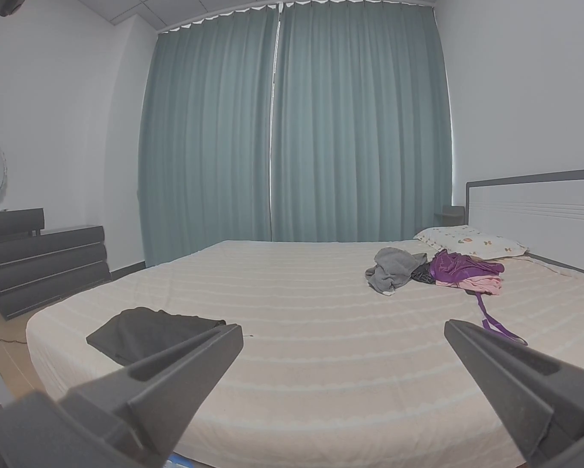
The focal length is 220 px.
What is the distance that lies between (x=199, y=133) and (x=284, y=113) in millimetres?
904

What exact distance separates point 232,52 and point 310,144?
1359 millimetres

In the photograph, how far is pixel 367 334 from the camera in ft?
1.60

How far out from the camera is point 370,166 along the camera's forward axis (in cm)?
180.1

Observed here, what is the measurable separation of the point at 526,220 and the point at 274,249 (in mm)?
1540

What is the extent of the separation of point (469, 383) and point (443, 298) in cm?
38.1

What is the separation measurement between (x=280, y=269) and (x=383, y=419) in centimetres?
81.4

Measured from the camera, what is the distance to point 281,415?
11.74 inches

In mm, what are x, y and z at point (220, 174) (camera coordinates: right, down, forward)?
(-697, -560, 2100)

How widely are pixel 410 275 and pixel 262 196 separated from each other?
1544mm

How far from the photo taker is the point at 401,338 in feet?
1.47

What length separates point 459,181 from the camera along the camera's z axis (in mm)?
1538

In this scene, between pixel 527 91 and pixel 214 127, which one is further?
pixel 214 127

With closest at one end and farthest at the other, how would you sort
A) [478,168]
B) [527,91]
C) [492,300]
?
[492,300], [527,91], [478,168]

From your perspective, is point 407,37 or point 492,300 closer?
point 492,300

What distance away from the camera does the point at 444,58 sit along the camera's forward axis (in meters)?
1.43

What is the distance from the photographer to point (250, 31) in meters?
1.82

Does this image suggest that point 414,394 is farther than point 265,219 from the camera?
No

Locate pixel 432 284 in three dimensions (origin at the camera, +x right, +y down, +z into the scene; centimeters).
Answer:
(51.1, 19.7, 70.7)

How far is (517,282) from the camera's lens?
21.99 inches

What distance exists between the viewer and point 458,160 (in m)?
1.52

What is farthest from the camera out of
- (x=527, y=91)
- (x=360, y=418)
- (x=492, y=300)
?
(x=527, y=91)

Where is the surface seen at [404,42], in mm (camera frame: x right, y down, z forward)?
(1010, -1870, 1513)
